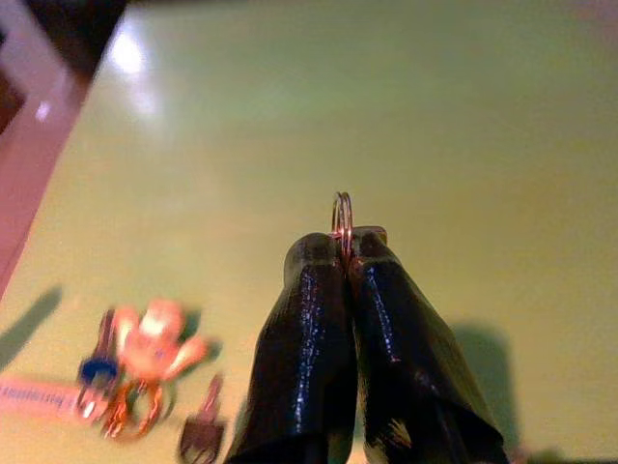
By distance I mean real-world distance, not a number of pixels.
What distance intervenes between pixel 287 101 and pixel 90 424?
0.744ft

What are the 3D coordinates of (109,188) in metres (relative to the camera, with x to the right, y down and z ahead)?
(-0.127, -0.024, 0.251)

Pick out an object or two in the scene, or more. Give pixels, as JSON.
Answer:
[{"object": "small metal ring", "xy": [342, 210]}]

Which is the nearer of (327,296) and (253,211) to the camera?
(327,296)

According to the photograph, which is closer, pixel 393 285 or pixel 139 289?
pixel 393 285

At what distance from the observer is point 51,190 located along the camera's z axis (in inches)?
10.07

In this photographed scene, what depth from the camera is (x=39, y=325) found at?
196 millimetres

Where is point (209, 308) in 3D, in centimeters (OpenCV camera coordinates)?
(-4.8, 4.0, 19.0)

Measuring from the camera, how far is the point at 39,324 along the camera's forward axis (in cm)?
19.6

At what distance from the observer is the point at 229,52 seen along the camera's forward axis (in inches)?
13.26

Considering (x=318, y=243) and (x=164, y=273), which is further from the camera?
(x=164, y=273)

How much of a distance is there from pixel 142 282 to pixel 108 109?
6.73 inches

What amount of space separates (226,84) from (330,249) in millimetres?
260

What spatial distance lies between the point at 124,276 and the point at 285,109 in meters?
0.155

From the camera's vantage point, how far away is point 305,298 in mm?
68

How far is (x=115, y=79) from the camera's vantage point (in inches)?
12.95

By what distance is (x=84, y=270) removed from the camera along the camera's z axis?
0.214 metres

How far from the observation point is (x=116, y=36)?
37.5 cm
